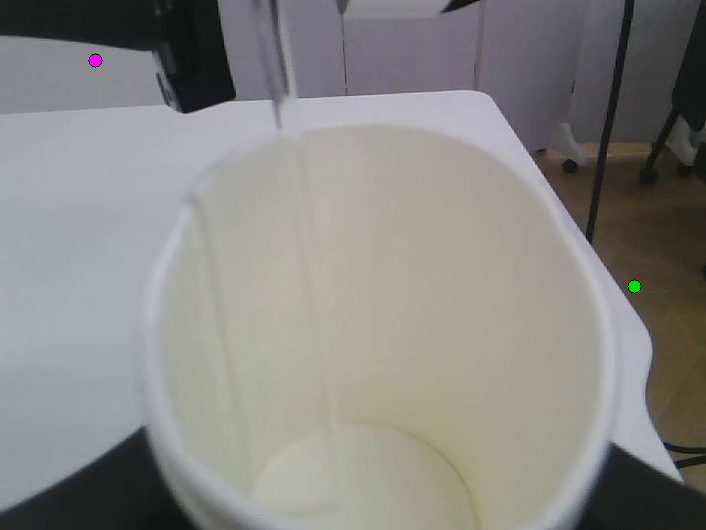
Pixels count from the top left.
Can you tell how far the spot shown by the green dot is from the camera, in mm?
1375 mm.
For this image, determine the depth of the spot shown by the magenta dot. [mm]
735 mm.
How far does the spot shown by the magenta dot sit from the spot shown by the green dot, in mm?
1279 mm.
